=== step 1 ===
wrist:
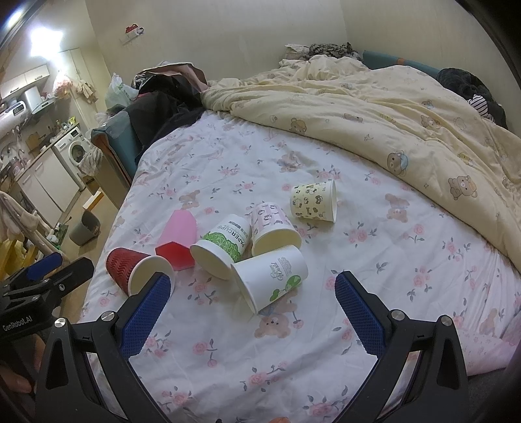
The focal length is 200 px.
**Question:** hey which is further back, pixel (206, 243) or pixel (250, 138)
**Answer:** Pixel (250, 138)

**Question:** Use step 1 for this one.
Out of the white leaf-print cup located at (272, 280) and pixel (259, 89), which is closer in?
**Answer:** The white leaf-print cup located at (272, 280)

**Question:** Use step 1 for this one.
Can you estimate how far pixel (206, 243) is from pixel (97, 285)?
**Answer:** 264 mm

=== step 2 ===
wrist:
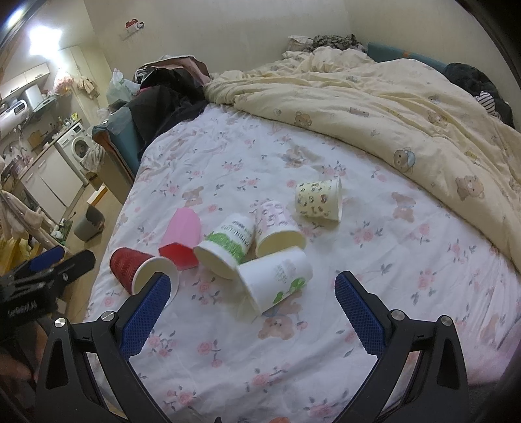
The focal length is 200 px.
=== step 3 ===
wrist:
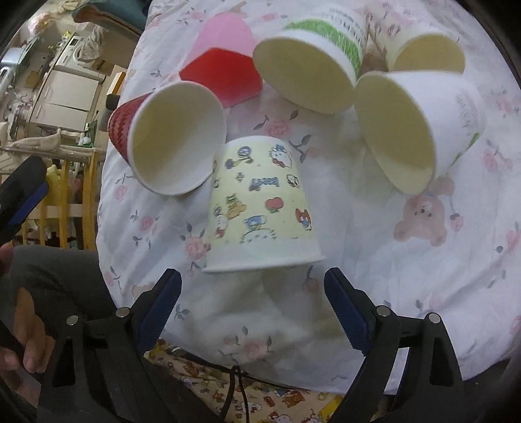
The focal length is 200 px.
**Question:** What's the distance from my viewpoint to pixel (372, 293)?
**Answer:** 110 mm

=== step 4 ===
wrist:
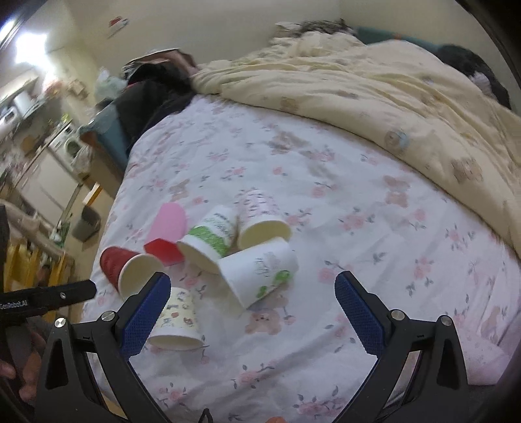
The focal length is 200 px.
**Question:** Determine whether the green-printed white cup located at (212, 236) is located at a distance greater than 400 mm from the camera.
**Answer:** Nope

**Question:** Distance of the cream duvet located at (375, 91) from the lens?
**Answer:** 369 mm

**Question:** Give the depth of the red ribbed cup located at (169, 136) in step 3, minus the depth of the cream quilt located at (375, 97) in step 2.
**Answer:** -299 mm

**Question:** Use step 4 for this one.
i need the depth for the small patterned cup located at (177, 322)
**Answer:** 194 mm

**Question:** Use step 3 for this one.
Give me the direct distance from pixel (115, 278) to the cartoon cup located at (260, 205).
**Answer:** 227 mm

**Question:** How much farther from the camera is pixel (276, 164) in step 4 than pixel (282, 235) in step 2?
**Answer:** 146 mm

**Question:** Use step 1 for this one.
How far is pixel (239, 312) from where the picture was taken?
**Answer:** 250 mm

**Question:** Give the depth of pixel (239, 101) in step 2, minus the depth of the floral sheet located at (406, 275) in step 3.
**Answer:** 571 mm

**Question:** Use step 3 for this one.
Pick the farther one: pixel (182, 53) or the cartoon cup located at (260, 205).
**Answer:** Pixel (182, 53)

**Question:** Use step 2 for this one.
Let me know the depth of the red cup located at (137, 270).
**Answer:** 232 mm

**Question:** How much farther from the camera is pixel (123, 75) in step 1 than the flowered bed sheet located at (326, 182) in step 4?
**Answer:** 824 mm

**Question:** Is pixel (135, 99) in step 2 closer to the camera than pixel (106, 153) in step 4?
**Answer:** Nope

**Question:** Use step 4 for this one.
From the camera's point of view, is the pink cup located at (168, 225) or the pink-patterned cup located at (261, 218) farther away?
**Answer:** The pink cup

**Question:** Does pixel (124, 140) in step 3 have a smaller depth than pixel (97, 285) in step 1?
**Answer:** Yep

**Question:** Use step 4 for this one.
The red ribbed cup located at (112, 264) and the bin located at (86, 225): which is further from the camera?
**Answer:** The bin

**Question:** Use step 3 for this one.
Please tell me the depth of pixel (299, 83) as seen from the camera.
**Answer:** 112 mm

